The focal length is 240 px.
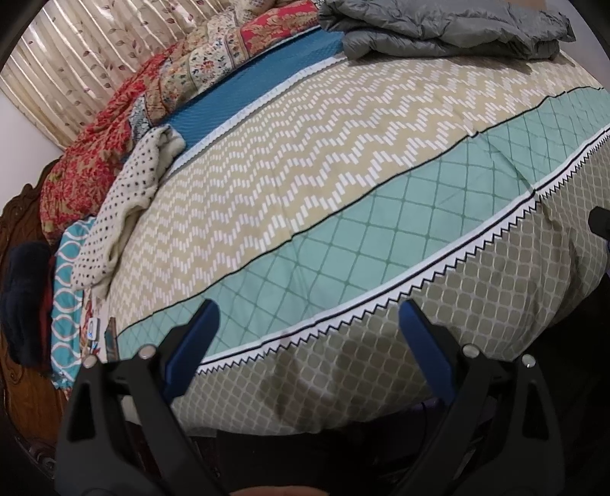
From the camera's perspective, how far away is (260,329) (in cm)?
19.5

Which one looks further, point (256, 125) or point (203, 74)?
point (203, 74)

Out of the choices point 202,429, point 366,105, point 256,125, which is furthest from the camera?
point 256,125

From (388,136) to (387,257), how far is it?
0.130 m

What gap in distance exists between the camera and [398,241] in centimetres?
17.2

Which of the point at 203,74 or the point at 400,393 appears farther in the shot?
the point at 203,74

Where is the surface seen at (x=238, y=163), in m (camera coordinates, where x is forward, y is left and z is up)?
(0.316, 0.099, 0.114)

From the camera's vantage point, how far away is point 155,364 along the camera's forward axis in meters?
0.062

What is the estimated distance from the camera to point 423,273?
0.508 feet

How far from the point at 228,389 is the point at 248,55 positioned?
726 millimetres

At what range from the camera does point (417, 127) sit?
0.205 metres

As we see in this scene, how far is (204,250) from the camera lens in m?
0.273

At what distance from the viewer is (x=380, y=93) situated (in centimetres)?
24.7

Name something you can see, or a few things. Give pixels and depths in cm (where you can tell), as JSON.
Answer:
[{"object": "grey puffy jacket", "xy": [438, 30]}, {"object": "leaf-print curtain", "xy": [84, 53]}, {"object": "patterned bedspread", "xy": [305, 190], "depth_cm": 23.6}, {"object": "red floral quilt", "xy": [99, 152]}, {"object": "cream polka-dot garment", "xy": [126, 206], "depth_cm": 37.0}, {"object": "carved wooden headboard", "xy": [15, 362]}]

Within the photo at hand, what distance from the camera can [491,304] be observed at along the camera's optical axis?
0.403ft

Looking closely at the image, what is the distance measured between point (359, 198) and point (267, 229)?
0.098 m

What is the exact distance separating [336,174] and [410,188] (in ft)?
0.246

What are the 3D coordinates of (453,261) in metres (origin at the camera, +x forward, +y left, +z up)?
(0.147, -0.107, -0.014)
